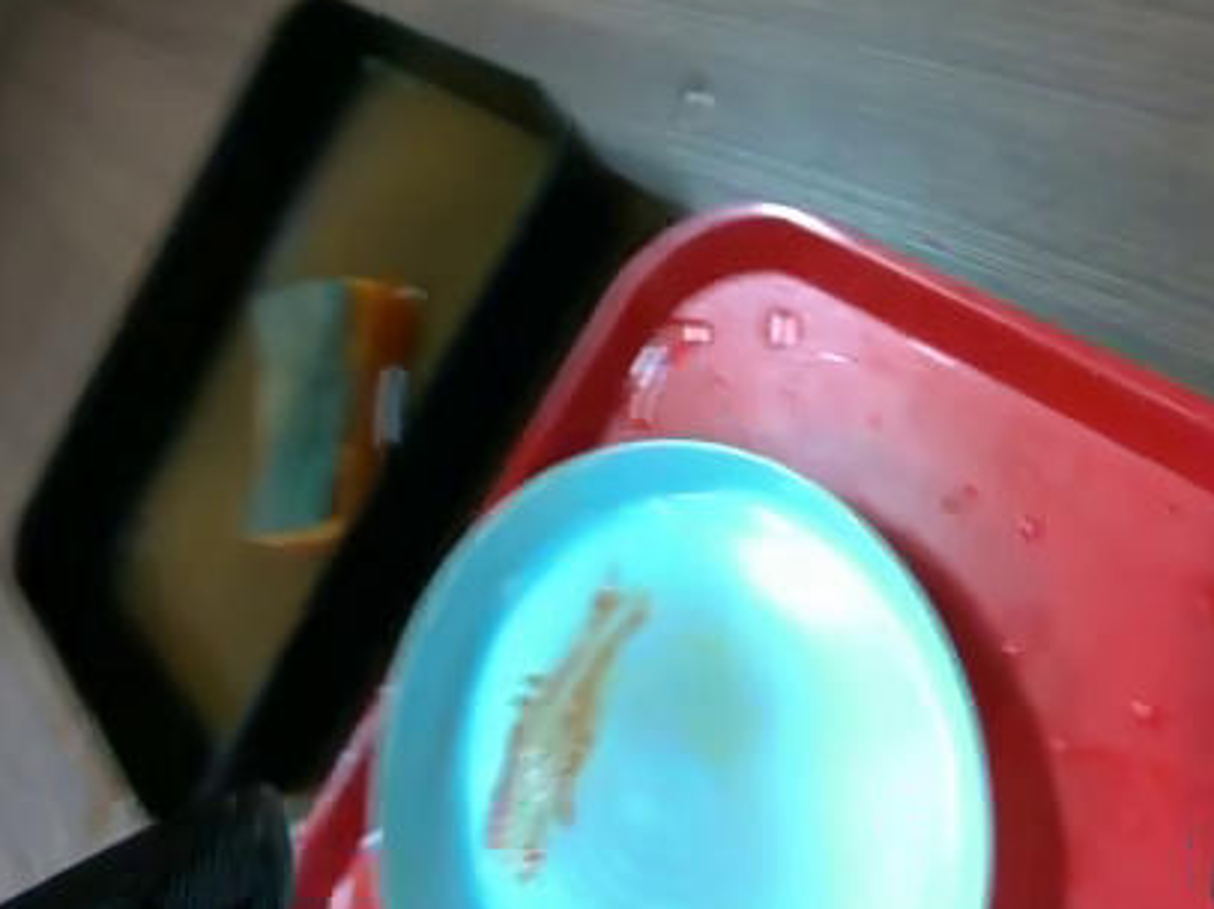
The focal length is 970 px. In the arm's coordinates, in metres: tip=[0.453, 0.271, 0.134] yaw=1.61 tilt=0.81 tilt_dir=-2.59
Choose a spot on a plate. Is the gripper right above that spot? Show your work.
Plate: at (686, 823)
Spot straight below the gripper: (1041, 773)
Offset right in the picture ≈ -0.092 m
Offset up in the picture ≈ -0.015 m
Picture right, in the arm's axes = (cos(yaw), sin(yaw)) = (cos(1.61), sin(1.61)) = (-0.039, 0.999)
Picture up, in the arm's axes = (-sin(yaw), cos(yaw)) = (-0.999, -0.039)
Move = offset right × picture right + offset up × picture up = -0.092 × (-0.039, 0.999) + (-0.015) × (-0.999, -0.039) = (0.019, -0.091) m
Goal = tip + move = (0.453, 0.271) + (0.019, -0.091) = (0.472, 0.180) m
Length of the move = √(0.019² + (-0.091)²) = 0.093 m
Lined up (within 0.02 m)? 0.093 ≥ 0.02, so no
